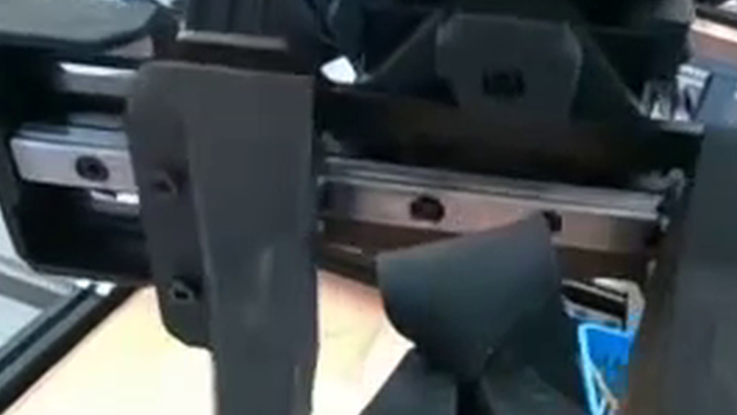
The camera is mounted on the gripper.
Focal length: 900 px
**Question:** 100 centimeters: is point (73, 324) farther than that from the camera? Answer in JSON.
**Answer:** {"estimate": false}

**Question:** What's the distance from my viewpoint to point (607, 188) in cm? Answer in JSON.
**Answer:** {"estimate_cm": 15}

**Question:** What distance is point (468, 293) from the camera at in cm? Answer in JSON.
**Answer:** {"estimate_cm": 10}

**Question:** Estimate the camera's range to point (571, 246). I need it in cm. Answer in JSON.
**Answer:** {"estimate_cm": 16}

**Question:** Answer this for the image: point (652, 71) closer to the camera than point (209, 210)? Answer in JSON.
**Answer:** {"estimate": false}

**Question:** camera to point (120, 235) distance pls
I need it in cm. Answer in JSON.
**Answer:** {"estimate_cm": 18}

